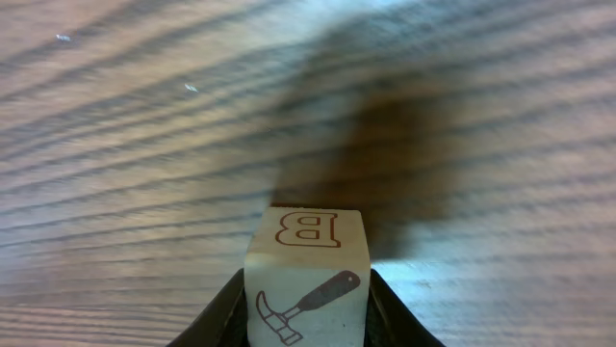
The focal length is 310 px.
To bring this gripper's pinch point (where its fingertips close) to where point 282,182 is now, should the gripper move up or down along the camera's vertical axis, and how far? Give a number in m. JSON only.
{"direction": "up", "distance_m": 0.031}

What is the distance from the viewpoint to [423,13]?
0.263ft

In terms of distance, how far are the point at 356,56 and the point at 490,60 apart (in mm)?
35

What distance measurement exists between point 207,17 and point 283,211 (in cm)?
6.2

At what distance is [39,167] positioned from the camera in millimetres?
119

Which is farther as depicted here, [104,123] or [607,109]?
[104,123]

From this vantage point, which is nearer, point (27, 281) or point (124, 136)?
point (124, 136)

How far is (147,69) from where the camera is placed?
98mm

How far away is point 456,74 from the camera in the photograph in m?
0.08

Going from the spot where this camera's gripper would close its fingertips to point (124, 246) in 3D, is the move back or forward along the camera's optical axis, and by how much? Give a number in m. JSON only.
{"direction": "forward", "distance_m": 0.030}

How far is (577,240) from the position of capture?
3.62 inches

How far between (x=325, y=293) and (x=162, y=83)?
80 millimetres

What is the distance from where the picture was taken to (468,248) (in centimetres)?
9.9

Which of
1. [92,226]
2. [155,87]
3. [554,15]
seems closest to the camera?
[554,15]

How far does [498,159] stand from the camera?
8.9 centimetres

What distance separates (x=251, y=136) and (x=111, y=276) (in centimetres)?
9.1

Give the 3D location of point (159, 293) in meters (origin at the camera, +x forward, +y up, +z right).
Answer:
(0.130, -0.051, -0.061)

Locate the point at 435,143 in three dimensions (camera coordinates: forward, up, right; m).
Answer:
(0.090, 0.008, 0.038)

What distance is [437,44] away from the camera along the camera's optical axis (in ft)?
0.27

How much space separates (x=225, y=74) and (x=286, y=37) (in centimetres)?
2.2

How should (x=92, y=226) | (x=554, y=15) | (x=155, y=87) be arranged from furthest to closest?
(x=92, y=226), (x=155, y=87), (x=554, y=15)

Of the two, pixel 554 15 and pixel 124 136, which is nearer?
pixel 554 15

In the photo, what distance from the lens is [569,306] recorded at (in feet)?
0.33

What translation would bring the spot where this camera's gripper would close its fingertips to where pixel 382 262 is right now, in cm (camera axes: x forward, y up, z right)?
(1.1, 0.4, 2.6)

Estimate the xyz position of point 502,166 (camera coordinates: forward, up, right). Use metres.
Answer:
(0.089, 0.002, 0.057)

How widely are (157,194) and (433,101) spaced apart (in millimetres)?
97

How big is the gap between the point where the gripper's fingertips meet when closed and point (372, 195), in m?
0.04
